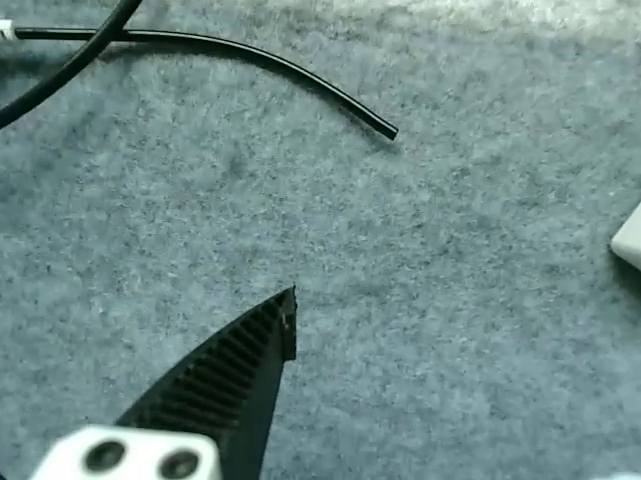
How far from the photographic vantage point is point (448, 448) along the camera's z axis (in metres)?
0.164

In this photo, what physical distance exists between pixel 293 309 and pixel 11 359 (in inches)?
4.78

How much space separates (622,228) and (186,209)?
145 mm

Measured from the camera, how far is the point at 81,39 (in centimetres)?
14.8

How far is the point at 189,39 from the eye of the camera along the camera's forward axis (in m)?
0.149

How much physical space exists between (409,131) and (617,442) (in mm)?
132

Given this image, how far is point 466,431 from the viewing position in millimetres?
162

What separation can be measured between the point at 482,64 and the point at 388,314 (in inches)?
3.48

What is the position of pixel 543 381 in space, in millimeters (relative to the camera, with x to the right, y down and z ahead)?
(78, 49, 158)

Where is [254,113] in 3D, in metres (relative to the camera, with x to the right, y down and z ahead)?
(-0.022, -0.043, 0.152)

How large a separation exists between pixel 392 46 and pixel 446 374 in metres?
0.113

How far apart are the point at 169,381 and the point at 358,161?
0.092m

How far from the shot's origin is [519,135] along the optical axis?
148mm

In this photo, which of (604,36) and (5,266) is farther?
(5,266)

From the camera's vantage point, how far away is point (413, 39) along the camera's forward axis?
147 mm

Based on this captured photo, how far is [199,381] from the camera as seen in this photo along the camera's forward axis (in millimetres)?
92

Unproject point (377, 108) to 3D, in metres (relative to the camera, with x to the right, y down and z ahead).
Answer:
(0.019, -0.044, 0.150)

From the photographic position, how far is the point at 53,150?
6.24 inches

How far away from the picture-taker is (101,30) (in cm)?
13.9
